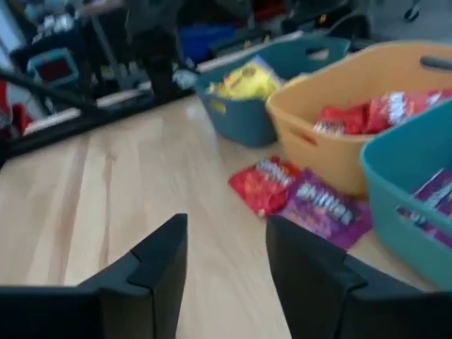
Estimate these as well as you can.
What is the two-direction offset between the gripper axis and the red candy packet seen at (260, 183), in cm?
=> The alignment correction needed for the red candy packet seen at (260, 183) in the tool frame is 5.5 centimeters to the right and 7.6 centimeters down.
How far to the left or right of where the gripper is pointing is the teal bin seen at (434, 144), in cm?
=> 19.2 centimeters to the right to line up with the teal bin seen at (434, 144).
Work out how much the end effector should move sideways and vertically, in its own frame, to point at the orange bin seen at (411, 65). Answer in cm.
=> Aligning the claw with the orange bin seen at (411, 65) in the gripper's frame takes 24.5 centimeters to the right and 4.6 centimeters up.
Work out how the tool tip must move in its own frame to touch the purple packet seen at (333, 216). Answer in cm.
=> Measured from the fingertips in the gripper's frame, the purple packet seen at (333, 216) lies 10.9 centimeters to the right, 7.9 centimeters down and 14.9 centimeters forward.
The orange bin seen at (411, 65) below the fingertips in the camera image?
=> No.
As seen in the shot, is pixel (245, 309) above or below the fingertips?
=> In the shot, pixel (245, 309) is below the fingertips.
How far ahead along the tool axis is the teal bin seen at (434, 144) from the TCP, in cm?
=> Close to 16.0 centimeters.
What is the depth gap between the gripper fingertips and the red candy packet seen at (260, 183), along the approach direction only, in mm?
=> Around 218 millimeters forward.
